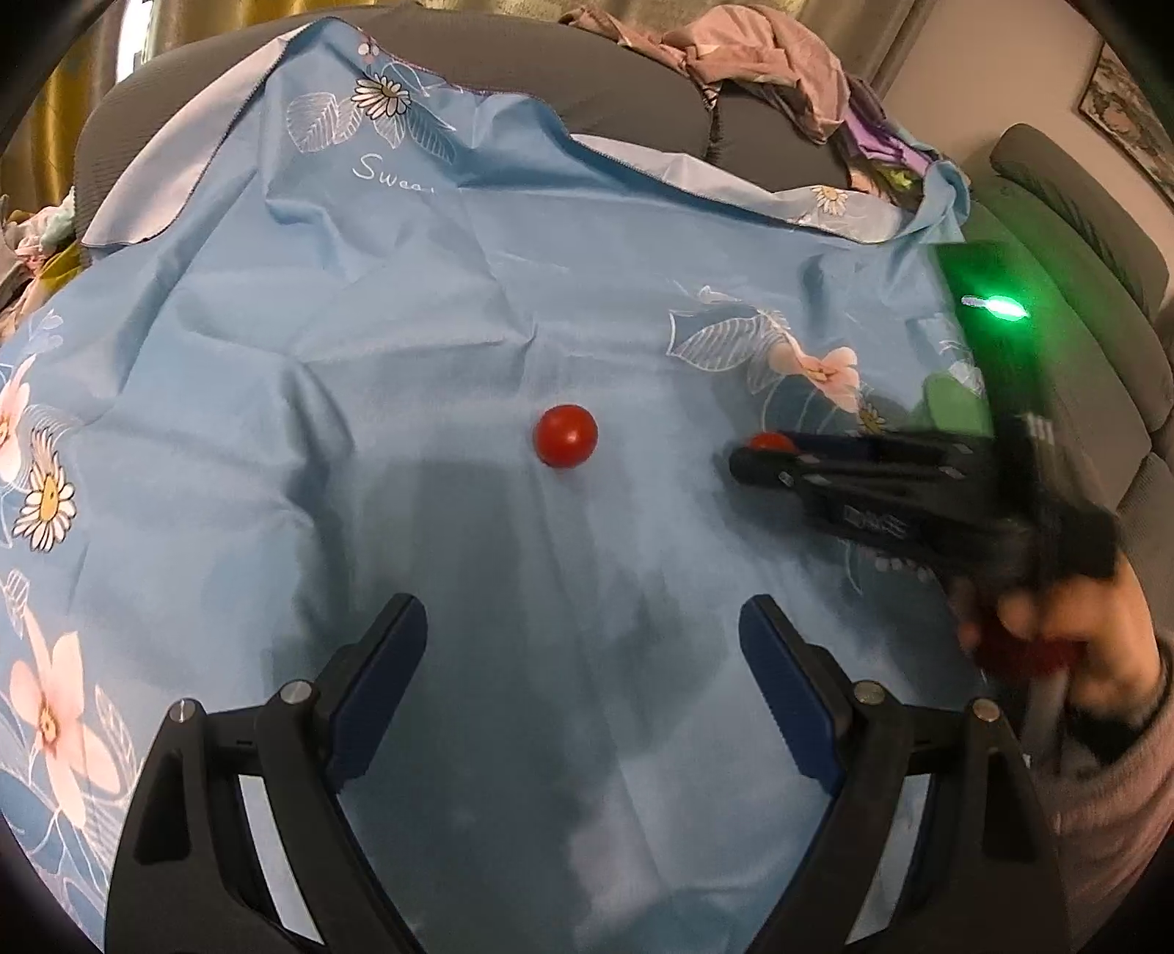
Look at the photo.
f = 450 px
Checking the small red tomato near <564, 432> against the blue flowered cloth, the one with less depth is the blue flowered cloth.
